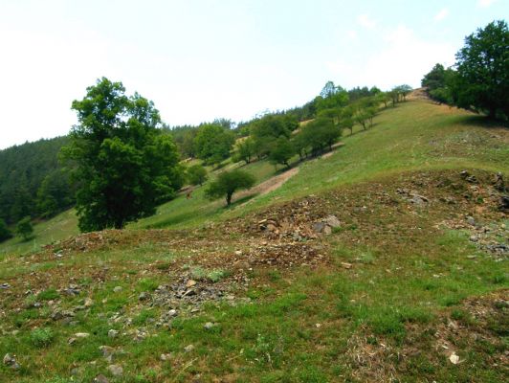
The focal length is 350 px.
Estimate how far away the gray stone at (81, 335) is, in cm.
819.1
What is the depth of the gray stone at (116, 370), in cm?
691.4
